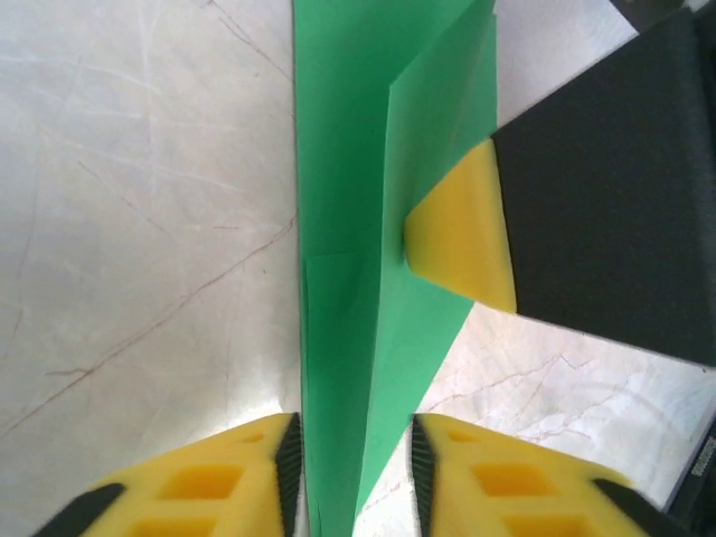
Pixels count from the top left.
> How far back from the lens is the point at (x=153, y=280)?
102 millimeters
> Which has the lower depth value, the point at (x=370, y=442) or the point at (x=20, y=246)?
the point at (x=20, y=246)
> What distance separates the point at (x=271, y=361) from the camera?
120 millimeters
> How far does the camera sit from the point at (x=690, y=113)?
67 millimeters
